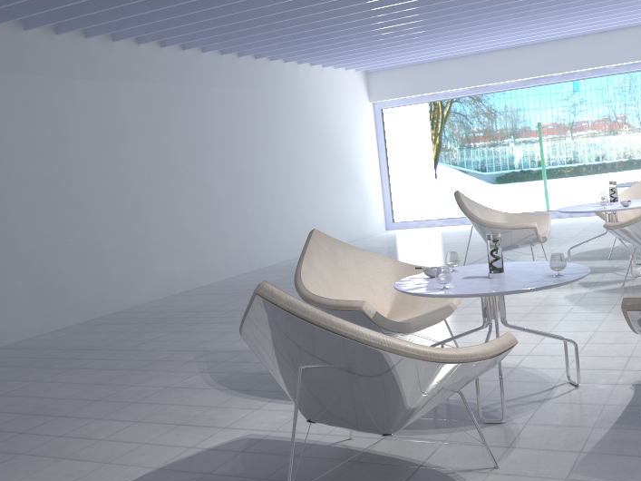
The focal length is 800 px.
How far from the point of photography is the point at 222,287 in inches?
321

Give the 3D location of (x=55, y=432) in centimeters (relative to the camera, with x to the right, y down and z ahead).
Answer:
(-123, 89, 371)

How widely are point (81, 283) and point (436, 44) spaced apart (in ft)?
18.7

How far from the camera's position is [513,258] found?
788cm

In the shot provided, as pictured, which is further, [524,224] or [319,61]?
[319,61]

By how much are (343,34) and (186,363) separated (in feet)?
16.2

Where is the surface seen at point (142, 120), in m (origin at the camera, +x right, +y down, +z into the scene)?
(-1.72, -1.16, 7.76)

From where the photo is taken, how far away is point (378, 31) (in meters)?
8.83

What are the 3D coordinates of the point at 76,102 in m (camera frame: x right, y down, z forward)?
(-2.13, -1.21, 7.01)

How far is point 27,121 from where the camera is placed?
6.52 metres

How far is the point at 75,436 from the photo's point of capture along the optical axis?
3.61 m

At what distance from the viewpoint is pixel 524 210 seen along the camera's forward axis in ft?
43.7

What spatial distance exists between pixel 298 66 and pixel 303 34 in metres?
2.05

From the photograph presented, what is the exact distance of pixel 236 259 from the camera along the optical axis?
9.02 metres

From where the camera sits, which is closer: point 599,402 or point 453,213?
point 599,402

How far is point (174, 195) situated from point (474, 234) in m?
4.28

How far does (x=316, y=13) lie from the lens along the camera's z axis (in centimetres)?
722

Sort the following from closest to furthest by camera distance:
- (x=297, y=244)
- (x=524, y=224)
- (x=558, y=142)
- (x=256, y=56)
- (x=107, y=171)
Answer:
(x=524, y=224)
(x=107, y=171)
(x=256, y=56)
(x=297, y=244)
(x=558, y=142)

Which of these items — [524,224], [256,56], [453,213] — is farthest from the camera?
[453,213]

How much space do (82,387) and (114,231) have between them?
2978 mm

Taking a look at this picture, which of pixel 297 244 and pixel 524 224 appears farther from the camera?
pixel 297 244

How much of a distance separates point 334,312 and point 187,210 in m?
4.86

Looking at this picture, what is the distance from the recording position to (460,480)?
2.66 m
